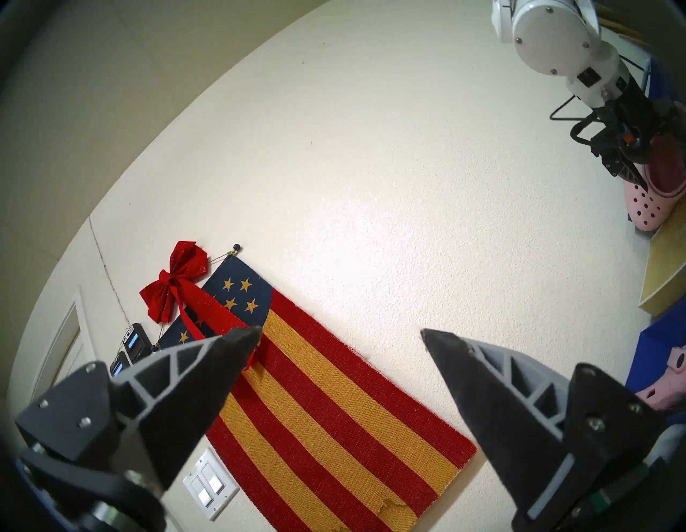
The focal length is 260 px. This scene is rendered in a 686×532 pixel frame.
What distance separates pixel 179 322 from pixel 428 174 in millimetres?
769

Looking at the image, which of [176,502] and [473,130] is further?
[473,130]

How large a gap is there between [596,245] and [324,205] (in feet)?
2.053

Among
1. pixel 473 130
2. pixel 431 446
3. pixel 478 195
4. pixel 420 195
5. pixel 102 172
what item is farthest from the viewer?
pixel 102 172

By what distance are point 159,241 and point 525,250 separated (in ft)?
3.719

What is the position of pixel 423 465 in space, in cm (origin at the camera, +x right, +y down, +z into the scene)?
(13.0, 31.9, 37.1)

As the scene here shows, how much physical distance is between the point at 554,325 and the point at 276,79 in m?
1.508

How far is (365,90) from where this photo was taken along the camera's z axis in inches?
35.90

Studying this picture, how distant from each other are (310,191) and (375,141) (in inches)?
9.68

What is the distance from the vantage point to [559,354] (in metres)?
0.382

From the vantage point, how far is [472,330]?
0.451 m

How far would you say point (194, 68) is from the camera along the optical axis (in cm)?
136.7

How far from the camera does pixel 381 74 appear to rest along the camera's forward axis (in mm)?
935

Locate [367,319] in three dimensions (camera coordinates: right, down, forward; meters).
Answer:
(0.054, 0.111, 0.525)

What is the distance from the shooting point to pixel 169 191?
3.509 feet

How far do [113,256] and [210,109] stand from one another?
962 millimetres

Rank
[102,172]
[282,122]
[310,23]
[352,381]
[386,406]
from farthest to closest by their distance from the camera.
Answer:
[310,23], [102,172], [282,122], [352,381], [386,406]

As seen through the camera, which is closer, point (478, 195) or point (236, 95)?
point (478, 195)

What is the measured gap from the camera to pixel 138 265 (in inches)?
35.19

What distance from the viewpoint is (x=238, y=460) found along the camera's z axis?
0.459m

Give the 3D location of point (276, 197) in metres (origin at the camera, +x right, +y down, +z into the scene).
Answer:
(-0.199, -0.208, 0.792)

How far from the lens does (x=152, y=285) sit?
2.445ft
